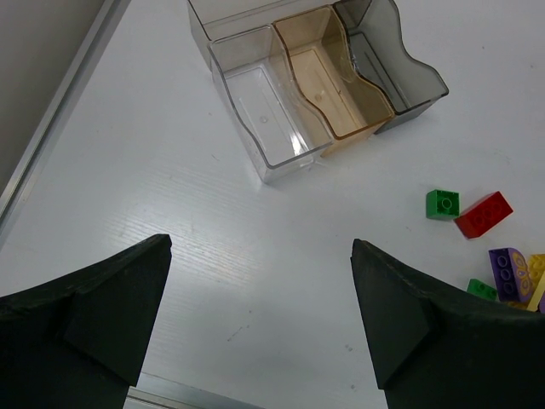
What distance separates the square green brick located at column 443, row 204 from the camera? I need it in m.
0.414 meters
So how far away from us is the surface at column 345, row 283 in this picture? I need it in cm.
38.8 centimeters
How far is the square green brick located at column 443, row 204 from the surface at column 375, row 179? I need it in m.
0.089 meters
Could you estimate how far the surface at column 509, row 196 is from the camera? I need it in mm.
444 millimeters
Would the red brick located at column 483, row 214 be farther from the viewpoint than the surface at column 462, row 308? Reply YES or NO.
YES
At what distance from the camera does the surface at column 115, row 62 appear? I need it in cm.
40.9 centimeters
